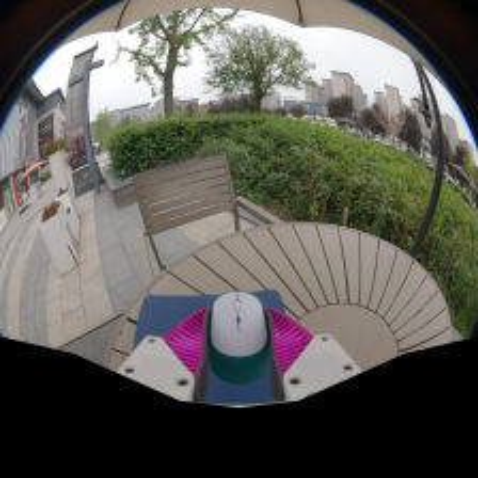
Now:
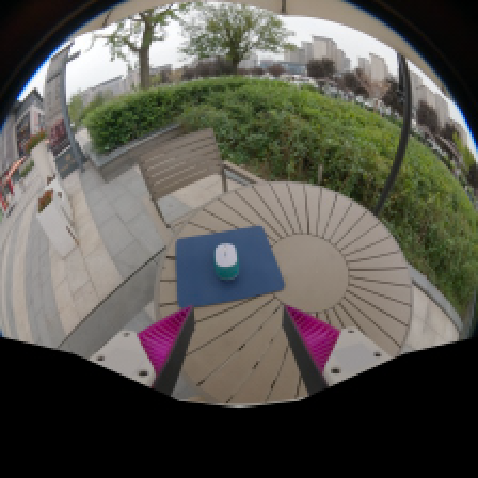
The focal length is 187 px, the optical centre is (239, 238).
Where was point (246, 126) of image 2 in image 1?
[267, 165]
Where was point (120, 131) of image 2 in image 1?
[137, 157]
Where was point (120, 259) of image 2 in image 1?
[116, 292]
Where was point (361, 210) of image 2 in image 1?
[408, 261]
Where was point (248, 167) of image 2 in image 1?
[267, 208]
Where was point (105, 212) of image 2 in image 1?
[111, 239]
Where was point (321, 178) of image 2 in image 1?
[346, 222]
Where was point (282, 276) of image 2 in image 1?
hidden
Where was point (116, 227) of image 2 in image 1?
[118, 257]
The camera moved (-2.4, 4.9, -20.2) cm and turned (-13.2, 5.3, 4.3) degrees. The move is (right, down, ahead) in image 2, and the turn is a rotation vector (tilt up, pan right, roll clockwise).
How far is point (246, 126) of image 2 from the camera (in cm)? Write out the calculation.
In image 1: (267, 165)
Lens distortion: too large to triangulate
Depth by eye ~ 207.6 cm
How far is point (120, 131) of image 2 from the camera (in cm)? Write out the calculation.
In image 1: (137, 157)
Lens distortion: too large to triangulate
Depth by eye ~ 215.3 cm
